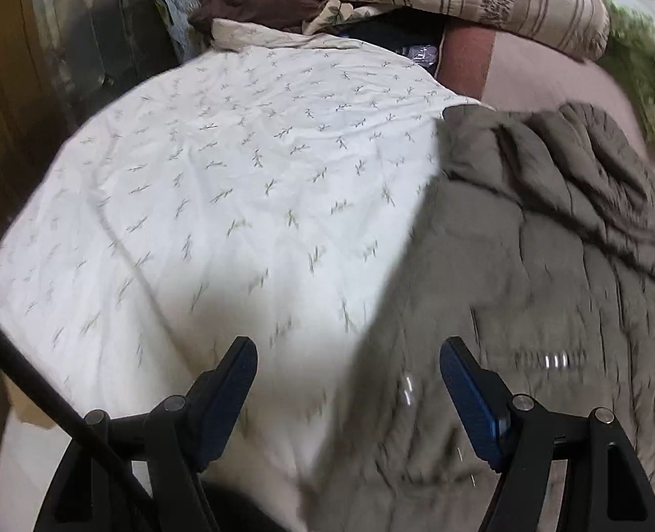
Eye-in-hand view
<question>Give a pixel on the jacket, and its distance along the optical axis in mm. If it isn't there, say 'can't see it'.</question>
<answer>column 549, row 315, 202 mm</answer>
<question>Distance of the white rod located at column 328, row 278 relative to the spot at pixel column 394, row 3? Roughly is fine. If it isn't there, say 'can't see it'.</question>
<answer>can't see it</answer>
